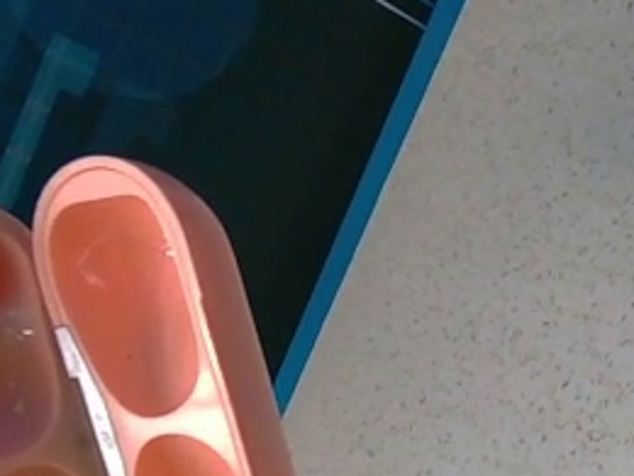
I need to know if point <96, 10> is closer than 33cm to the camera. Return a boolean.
false
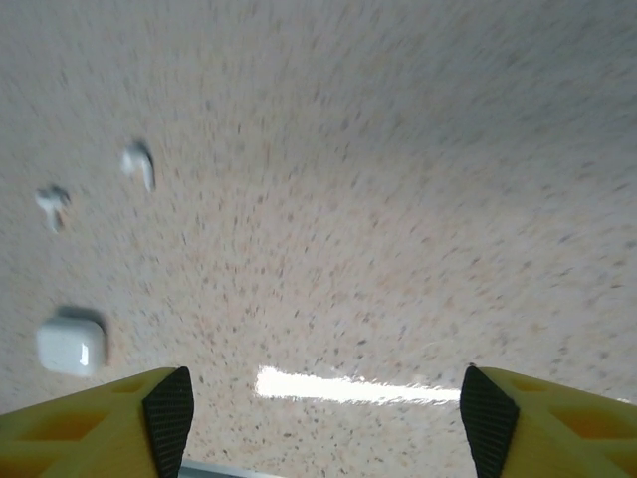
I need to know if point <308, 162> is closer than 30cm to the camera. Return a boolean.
true
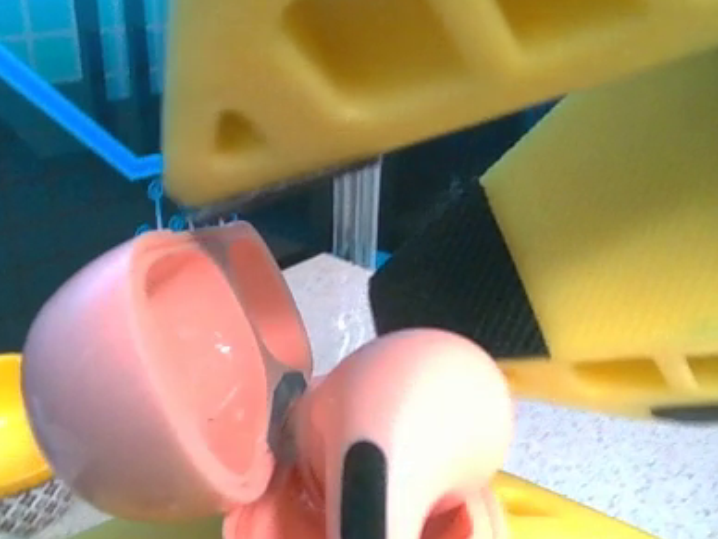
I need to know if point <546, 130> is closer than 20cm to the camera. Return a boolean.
true
